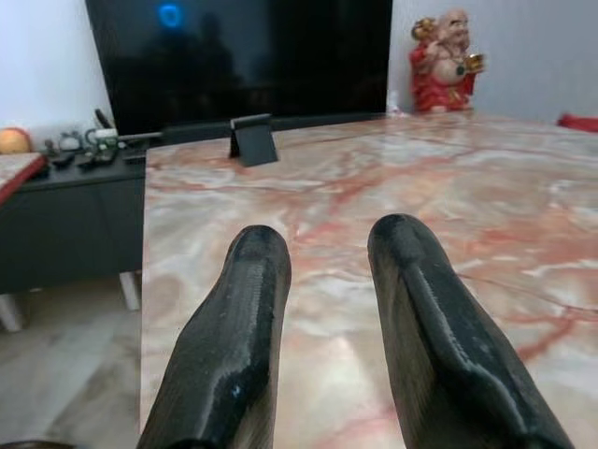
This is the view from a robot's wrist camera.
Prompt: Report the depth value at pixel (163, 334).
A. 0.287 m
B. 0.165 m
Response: A.

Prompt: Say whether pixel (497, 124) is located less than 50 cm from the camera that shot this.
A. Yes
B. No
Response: B.

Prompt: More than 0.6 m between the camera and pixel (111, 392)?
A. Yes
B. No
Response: A.

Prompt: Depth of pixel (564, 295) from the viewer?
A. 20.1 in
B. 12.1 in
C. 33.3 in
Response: B.

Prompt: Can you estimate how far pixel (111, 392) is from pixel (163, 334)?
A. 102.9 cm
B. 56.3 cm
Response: A.

